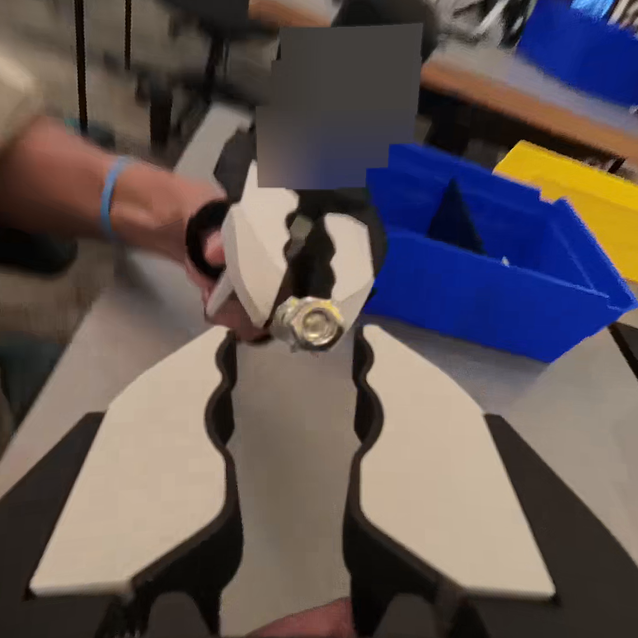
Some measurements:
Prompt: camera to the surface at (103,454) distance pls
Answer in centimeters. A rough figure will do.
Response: About 8cm.

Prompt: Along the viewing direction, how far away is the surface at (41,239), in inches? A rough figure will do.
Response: About 17in.

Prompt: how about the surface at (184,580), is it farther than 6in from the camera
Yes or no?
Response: No.

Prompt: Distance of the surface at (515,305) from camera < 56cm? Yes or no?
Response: Yes.

